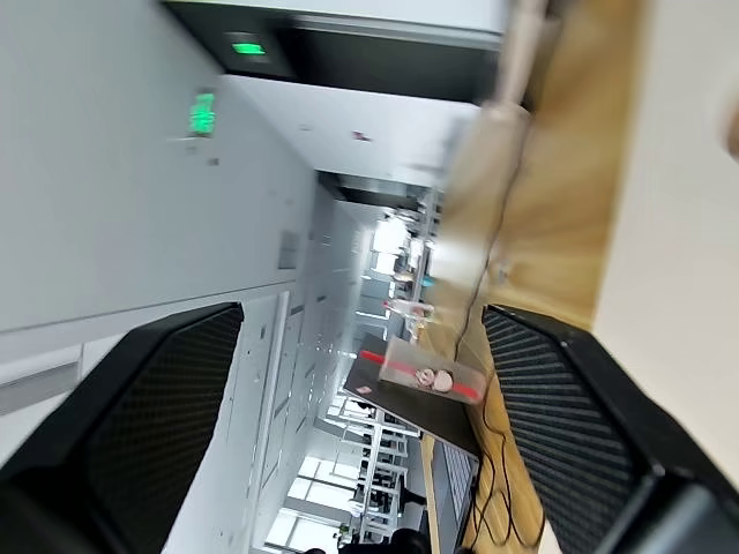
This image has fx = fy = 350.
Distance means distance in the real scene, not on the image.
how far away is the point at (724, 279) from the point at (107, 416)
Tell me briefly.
About 272 mm apart.
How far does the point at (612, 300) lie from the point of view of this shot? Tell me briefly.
288 mm from the camera.
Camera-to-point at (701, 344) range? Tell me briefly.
About 198 mm.
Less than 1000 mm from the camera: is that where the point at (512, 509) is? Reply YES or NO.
YES
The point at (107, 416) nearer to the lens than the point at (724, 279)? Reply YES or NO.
YES
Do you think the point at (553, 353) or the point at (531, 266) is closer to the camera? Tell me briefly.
The point at (553, 353) is in front.
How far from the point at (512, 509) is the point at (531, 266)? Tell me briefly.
309 mm or so.
